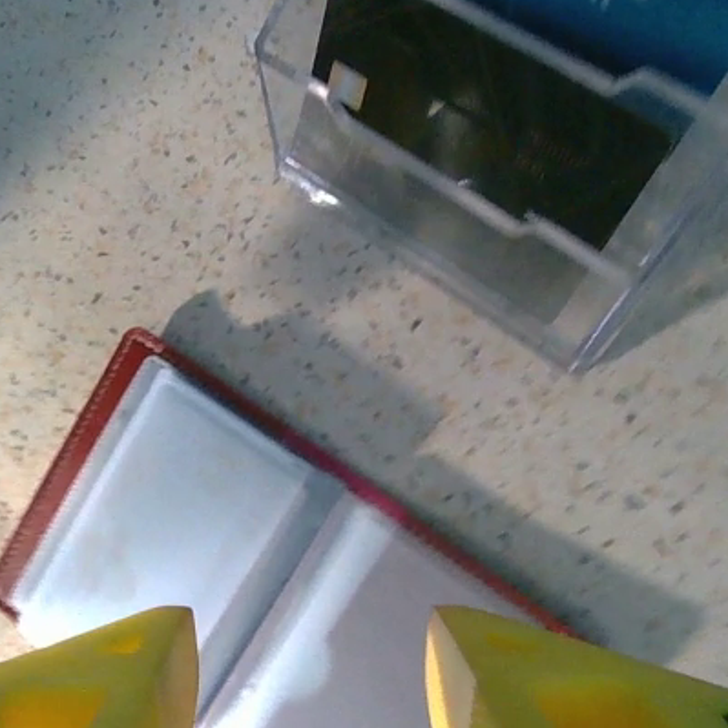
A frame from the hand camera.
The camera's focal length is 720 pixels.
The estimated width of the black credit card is 1.2 inches.
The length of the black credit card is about 3.3 inches.
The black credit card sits 6.2 inches from the camera.
